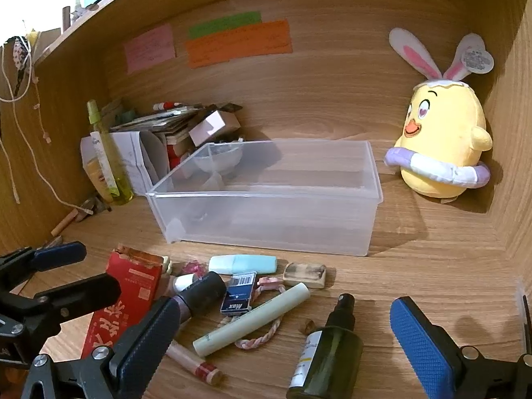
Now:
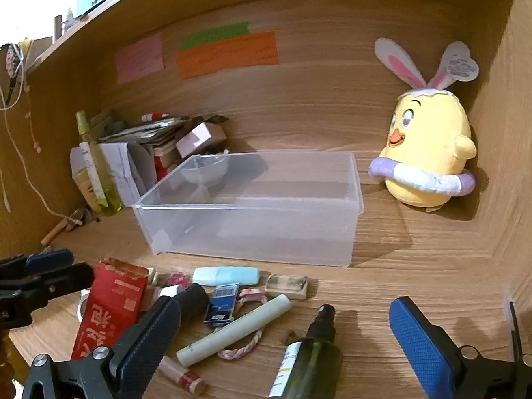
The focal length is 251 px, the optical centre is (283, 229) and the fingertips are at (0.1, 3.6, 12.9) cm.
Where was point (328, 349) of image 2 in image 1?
[348, 338]
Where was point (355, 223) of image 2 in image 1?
[373, 213]
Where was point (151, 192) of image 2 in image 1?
[164, 180]
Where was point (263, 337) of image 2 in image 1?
[281, 326]
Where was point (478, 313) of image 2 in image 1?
[491, 305]
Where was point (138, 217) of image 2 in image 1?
[152, 205]
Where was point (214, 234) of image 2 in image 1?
[229, 222]
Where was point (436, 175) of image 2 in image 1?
[453, 166]
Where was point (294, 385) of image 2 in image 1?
[315, 375]
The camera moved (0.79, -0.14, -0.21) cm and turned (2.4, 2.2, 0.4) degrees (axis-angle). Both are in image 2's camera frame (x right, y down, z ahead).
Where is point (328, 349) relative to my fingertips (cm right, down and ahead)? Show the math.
Same point in image 1: (348, 338)
Lens distortion: too large to triangulate
Depth ≈ 15.1 cm
Right of the camera ≈ 3.0 cm
Down from the camera ≈ 7.9 cm
Offset = (right, down, depth) − fingertips = (3.0, 7.9, 15.1) − (0.1, 3.6, 12.9) = (2.9, 4.3, 2.2) cm
Between the fingers? no
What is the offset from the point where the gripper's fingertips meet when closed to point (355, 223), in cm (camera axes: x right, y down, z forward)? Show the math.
Same point in image 1: (373, 213)
Lens distortion: small
Without the rotation = (373, 213) rotated by (-2.4, -2.2, -0.4) degrees = (362, 223)
Disparity in x = 362 − 355 = 7 px, too small to triangulate
Depth ≈ 22.7 cm
Right of the camera ≈ 6.7 cm
Down from the camera ≈ -0.5 cm
Offset = (right, down, depth) − fingertips = (6.7, -0.5, 22.7) − (0.1, 3.6, 12.9) = (6.6, -4.1, 9.8) cm
Between the fingers? no
